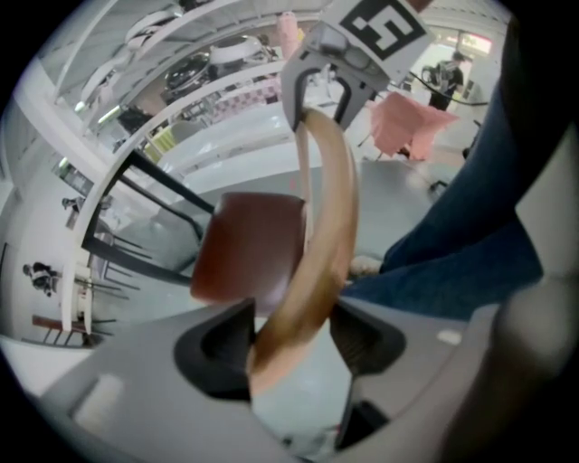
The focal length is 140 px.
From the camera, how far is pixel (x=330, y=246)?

7.1 cm.

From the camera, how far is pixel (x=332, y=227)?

7.4 cm.

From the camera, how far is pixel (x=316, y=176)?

99.7 cm.

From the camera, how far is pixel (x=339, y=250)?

7.2 cm.

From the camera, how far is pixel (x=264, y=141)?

181.7 cm.

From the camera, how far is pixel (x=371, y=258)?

70.6 cm.

